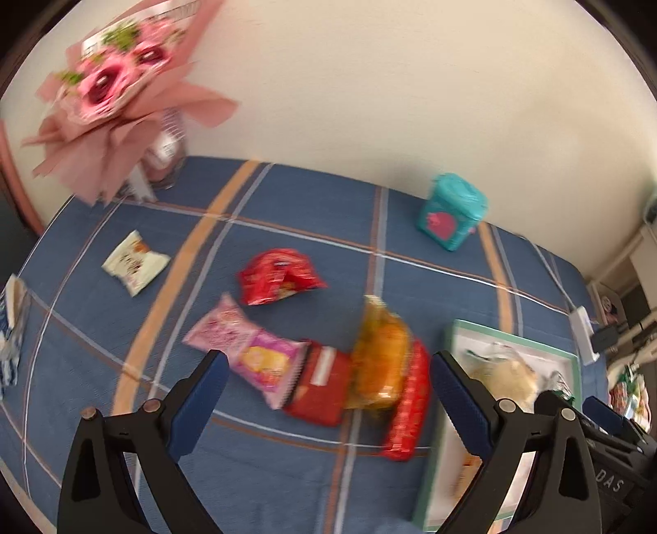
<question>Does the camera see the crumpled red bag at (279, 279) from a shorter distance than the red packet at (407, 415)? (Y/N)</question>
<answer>N.</answer>
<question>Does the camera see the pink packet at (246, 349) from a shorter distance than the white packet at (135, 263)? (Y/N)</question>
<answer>Y.</answer>
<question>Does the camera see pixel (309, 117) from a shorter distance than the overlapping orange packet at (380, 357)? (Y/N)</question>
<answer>N.</answer>
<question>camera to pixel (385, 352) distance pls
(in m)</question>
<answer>0.206 metres.</answer>
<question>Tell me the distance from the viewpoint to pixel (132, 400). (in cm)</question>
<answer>17.6 centimetres.</answer>
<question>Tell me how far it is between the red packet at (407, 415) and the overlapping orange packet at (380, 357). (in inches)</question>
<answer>2.2 inches.</answer>
